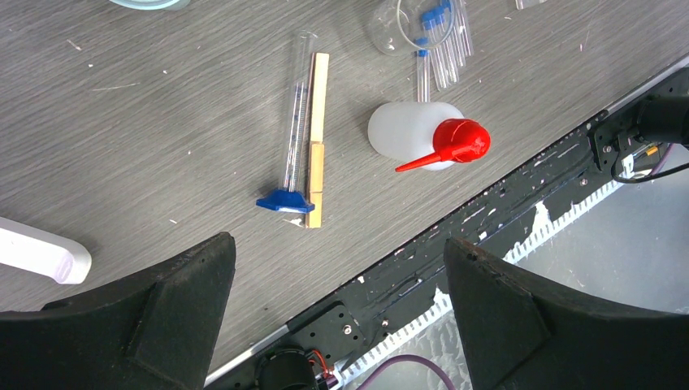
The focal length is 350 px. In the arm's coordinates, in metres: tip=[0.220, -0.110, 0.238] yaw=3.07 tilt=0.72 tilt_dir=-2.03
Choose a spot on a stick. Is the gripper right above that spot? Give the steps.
Stick: pixel (318, 122)
Spot straight below the gripper: (272, 169)
Gap right in the image ≈ 0.048 m
Gap up in the image ≈ 0.048 m
Image right, in the arm's axes = (cos(yaw), sin(yaw)) = (cos(3.07), sin(3.07)) = (-0.997, 0.072)
Image up, in the arm's axes = (-sin(yaw), cos(yaw)) = (-0.072, -0.997)
Move = gap right × image right + gap up × image up = 0.048 × (-0.997, 0.072) + 0.048 × (-0.072, -0.997) = (-0.051, -0.044) m
Target = tip + move = (0.220, -0.110) + (-0.051, -0.044) = (0.169, -0.154) m
Distance to move = √((-0.051)² + (-0.044)²) = 0.067 m
Lined up (within 0.02 m)? 0.067 ≥ 0.02, so no
